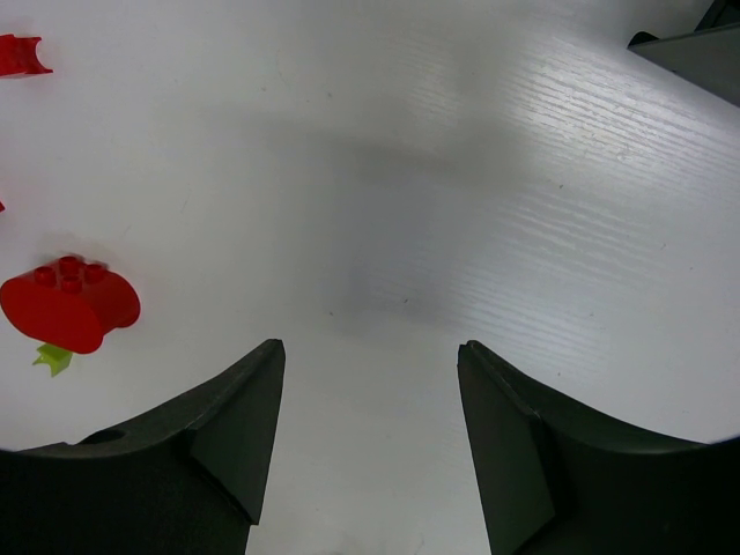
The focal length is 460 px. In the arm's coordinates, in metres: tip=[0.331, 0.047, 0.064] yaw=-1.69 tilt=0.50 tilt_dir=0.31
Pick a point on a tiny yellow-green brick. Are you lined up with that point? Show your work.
Tiny yellow-green brick: at (50, 357)
Where the gripper would land: (409, 261)
Error right in the picture ≈ -0.229 m
Error up in the picture ≈ -0.080 m
Picture right, in the arm's axes = (cos(yaw), sin(yaw)) = (cos(-1.69), sin(-1.69)) = (-0.119, -0.993)
Picture up, in the arm's axes = (-sin(yaw), cos(yaw)) = (0.993, -0.119)
Move = error right × picture right + error up × picture up = -0.229 × (-0.119, -0.993) + (-0.080) × (0.993, -0.119) = (-0.052, 0.237) m
Target = tip + move = (0.331, 0.047) + (-0.052, 0.237) = (0.279, 0.284) m
Distance to move = √((-0.052)² + 0.237²) = 0.243 m
Lined up (within 0.02 m)? 0.243 ≥ 0.02, so no
